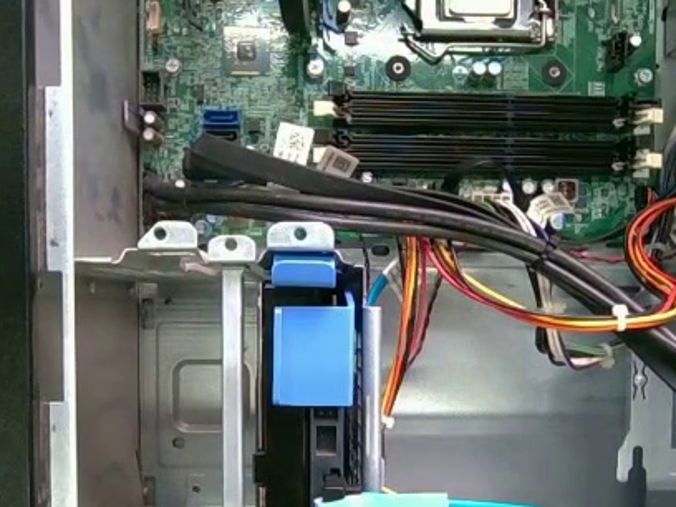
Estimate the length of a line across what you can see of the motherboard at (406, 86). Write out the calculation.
Actual span ≈ 24.3 cm
Edge pixels: (141, 86), (653, 86)
Apparent span = 653 - 141 = 512 px
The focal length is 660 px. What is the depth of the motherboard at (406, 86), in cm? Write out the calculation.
Depth = focal length × actual span / apparent span = 660 × 24.3 / 512 = 31.3 cm
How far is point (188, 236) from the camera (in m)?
0.168
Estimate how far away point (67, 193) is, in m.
0.159
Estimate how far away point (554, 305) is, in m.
0.267
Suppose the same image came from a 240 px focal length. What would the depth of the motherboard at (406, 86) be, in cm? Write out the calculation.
Depth = focal length × actual span / apparent span = 240 × 24.3 / 512 = 11.4 cm
